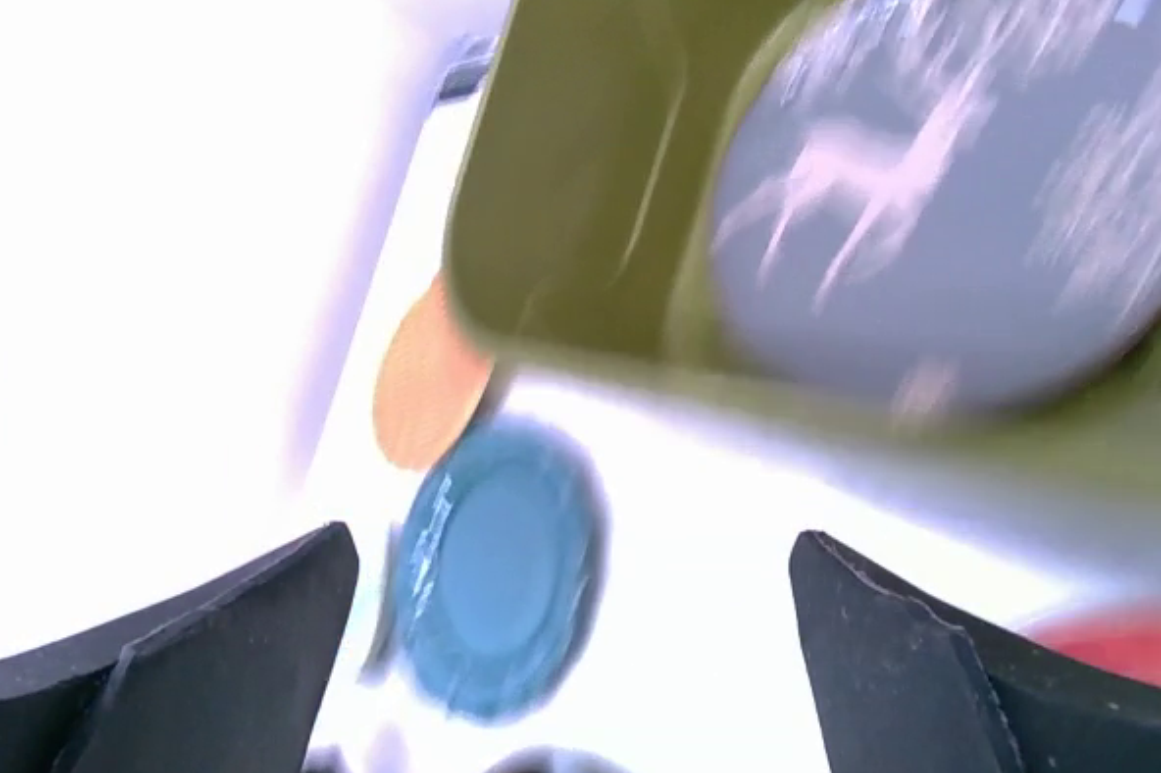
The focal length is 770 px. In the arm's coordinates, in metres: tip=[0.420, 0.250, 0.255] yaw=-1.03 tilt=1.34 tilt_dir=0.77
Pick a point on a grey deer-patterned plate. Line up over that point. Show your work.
Grey deer-patterned plate: at (977, 181)
Going straight down, the gripper lands at: (991, 649)
Offset right in the image ≈ 0.043 m
Offset up in the image ≈ 0.170 m
Image right, in the arm's axes = (cos(yaw), sin(yaw)) = (cos(-1.03), sin(-1.03)) = (0.515, -0.857)
Image up, in the arm's axes = (-sin(yaw), cos(yaw)) = (0.857, 0.515)
Move = offset right × image right + offset up × image up = 0.043 × (0.515, -0.857) + 0.170 × (0.857, 0.515) = (0.168, 0.051) m
New position = tip + move = (0.420, 0.250) + (0.168, 0.051) = (0.588, 0.301) m
Length of the move = √(0.168² + 0.051²) = 0.176 m
Lined up before moving (within 0.02 m)? 0.176 ≥ 0.02, so no
